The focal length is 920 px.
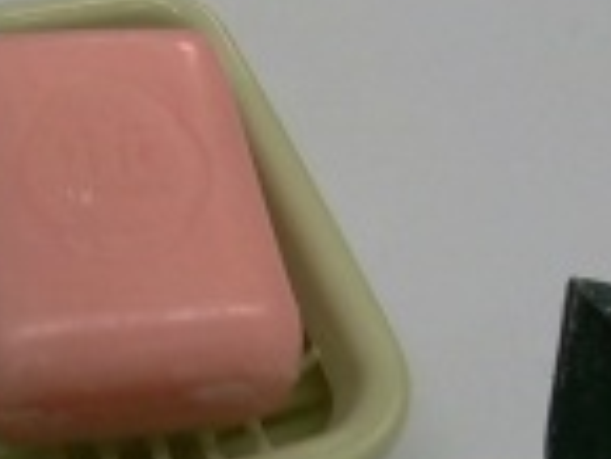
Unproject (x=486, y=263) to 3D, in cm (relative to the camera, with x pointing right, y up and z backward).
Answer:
(4.0, -0.8, -21.8)

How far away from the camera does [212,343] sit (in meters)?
0.143

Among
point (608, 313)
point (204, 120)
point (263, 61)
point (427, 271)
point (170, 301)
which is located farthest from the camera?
point (263, 61)

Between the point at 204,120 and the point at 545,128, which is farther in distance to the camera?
the point at 545,128

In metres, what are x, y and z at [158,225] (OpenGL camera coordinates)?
(-0.025, 0.001, -0.152)

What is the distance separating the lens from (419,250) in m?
0.216

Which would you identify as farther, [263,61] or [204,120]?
[263,61]

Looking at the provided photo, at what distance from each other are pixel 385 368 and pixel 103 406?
4.8 centimetres

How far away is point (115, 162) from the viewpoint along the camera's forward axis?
15.8 cm

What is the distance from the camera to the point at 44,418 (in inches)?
5.44

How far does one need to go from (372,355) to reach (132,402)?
4.2 centimetres

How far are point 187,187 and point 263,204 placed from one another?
1.5 cm

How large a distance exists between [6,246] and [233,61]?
7.3 cm

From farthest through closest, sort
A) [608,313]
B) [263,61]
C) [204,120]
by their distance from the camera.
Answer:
[263,61] → [204,120] → [608,313]

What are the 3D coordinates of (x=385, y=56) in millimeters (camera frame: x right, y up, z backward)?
(20, 46, -255)

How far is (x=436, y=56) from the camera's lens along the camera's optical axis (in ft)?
0.853

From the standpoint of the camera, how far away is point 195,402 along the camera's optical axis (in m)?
0.144

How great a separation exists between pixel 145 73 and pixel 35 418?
7.0cm

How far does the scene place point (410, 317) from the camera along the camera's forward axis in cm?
20.4

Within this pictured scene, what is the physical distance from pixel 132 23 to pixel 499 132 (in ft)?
0.324

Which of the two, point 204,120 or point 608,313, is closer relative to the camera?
point 608,313

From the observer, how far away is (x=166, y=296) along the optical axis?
0.471ft

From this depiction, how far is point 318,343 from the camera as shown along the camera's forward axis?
0.168m
